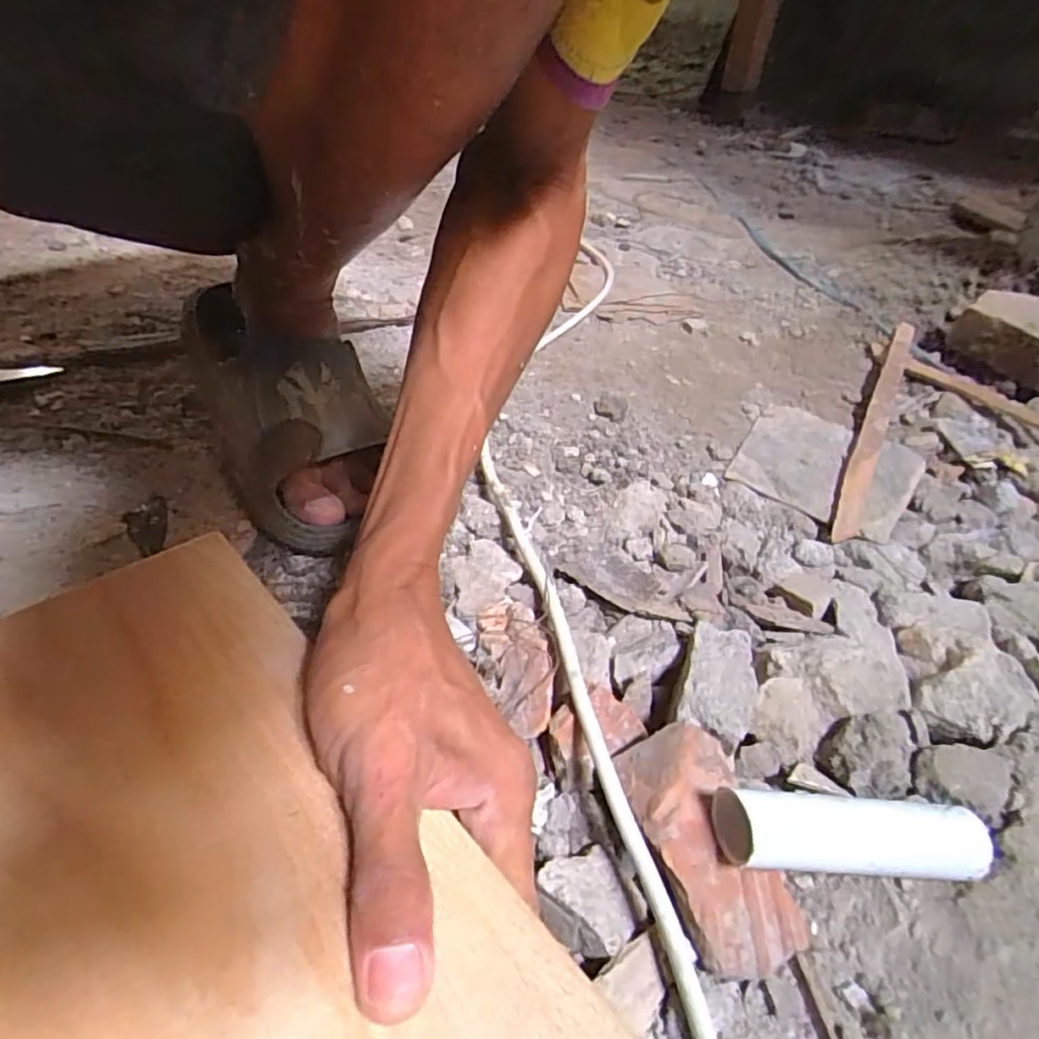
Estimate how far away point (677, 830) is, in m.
0.292
